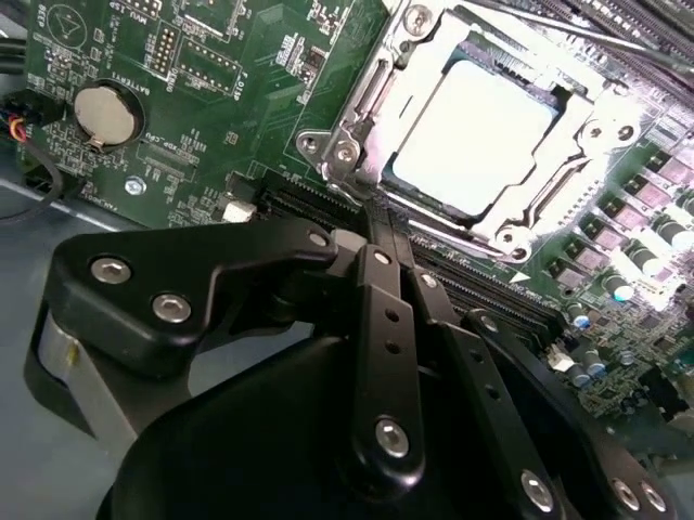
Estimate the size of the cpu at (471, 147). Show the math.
True size ≈ 4.3 cm
Edge pixels: (440, 200), (511, 83)
Size in the image = √((511 − 440)² + (200 − 83)²) = 137 px
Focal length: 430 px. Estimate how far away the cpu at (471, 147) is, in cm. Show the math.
Depth = focal length × true size / size in the image = 430 × 4.3 / 137 = 13.5 cm
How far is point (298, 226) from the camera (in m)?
0.11
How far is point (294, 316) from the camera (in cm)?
11.1
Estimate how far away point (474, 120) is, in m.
0.14
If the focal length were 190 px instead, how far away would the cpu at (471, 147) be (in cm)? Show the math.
Depth = focal length × true size / size in the image = 190 × 4.3 / 137 = 6.0 cm
